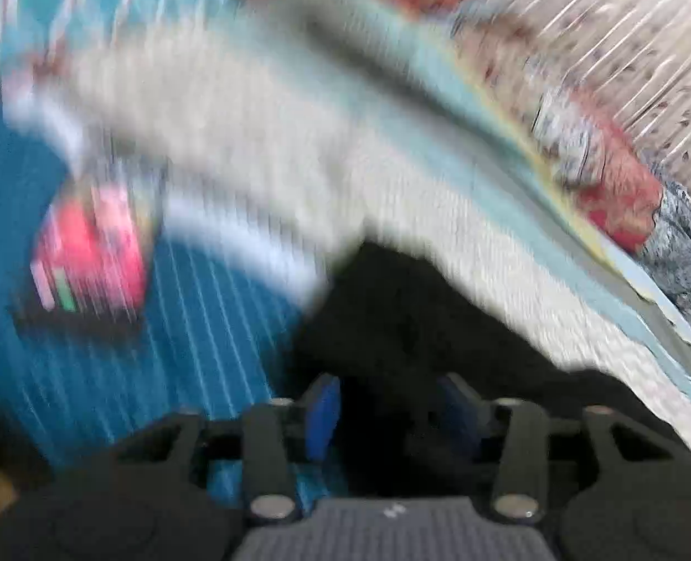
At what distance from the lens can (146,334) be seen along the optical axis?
203 mm

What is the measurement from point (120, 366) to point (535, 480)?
19.6 centimetres

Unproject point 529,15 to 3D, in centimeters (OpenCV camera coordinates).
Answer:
(55.1, -84.7, 100.7)

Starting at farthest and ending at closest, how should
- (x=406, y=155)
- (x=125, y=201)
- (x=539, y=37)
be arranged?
(x=539, y=37), (x=406, y=155), (x=125, y=201)

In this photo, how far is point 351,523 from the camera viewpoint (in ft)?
0.18

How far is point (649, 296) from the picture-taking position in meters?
0.67

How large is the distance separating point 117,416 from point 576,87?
112.6 cm

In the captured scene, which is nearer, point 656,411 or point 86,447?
point 86,447

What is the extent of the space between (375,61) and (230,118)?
357mm

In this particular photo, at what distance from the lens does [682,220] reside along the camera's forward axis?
0.77m

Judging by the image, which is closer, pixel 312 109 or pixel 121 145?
pixel 121 145

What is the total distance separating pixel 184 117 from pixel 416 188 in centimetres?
25.4

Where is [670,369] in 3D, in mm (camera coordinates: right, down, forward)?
(569, 160, 549)

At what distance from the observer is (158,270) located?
0.23 metres

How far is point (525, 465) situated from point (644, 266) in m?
0.96

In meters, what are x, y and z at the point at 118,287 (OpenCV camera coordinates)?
(-0.130, 0.004, 0.210)

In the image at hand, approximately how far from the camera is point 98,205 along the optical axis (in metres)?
0.23

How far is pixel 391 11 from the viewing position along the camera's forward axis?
64.6 centimetres

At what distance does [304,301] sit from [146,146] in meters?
0.18

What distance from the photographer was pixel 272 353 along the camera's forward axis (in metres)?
0.23

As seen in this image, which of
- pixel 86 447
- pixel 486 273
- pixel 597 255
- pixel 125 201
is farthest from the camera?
pixel 597 255

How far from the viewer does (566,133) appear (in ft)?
2.17
